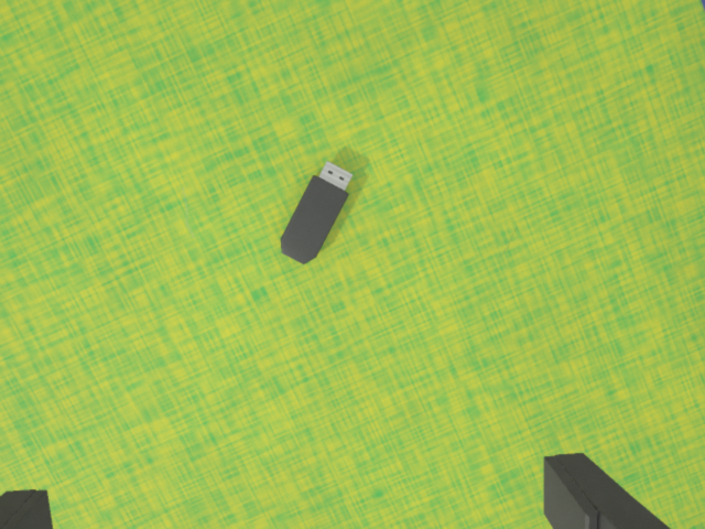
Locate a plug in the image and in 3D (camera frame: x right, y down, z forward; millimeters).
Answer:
(315, 214), at (-18, -24, 283)

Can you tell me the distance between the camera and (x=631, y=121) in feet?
0.94

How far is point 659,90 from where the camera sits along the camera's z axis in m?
0.28

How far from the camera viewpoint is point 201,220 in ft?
0.95

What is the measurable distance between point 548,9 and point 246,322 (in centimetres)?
21.2

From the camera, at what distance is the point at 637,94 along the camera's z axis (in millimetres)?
285

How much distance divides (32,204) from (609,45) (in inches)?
11.49

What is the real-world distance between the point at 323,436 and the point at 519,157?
0.576ft

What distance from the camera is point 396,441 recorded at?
30.9 centimetres

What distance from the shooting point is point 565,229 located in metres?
0.29

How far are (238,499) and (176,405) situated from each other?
0.06 m

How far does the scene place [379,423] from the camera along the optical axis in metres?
0.31

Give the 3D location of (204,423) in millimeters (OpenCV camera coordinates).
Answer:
(-78, 83, 305)

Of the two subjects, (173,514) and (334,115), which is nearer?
(334,115)

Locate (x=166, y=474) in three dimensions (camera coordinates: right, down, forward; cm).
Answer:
(-9.8, 11.1, 30.8)

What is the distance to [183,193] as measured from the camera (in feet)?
0.94
